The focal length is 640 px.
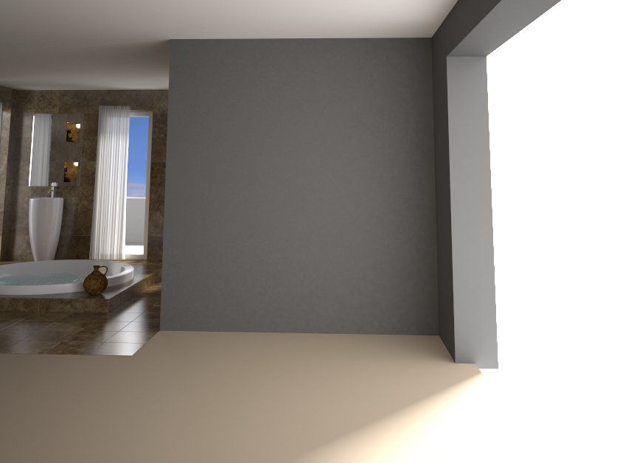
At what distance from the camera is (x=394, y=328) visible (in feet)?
18.5

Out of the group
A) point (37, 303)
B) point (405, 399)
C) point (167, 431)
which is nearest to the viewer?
point (167, 431)

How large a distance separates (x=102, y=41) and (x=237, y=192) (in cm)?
188

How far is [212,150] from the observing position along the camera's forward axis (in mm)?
5566

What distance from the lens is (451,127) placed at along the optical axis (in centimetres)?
472

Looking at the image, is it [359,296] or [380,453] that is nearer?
[380,453]

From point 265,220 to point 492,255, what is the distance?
74.5 inches

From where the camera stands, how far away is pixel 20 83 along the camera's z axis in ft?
28.5

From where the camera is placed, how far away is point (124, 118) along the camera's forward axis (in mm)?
9374

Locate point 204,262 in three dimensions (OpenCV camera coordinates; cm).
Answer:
(-89, 25, 566)

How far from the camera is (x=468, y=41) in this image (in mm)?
4073

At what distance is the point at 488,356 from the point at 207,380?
1962 mm

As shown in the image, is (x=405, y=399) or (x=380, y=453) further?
(x=405, y=399)

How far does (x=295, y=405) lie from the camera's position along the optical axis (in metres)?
4.07

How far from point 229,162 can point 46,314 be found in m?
2.32

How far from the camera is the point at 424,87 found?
5.42m

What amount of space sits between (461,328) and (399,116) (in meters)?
1.77

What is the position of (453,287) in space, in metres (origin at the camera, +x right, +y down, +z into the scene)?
(1.05, 0.38, 4.83)

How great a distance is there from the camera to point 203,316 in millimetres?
5704

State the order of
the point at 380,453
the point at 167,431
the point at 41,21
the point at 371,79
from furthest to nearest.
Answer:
the point at 371,79, the point at 41,21, the point at 167,431, the point at 380,453

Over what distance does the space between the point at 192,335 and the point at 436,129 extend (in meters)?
2.64

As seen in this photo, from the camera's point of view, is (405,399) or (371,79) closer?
(405,399)

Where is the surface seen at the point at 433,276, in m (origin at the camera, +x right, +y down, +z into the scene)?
(1.05, 0.36, 5.58)
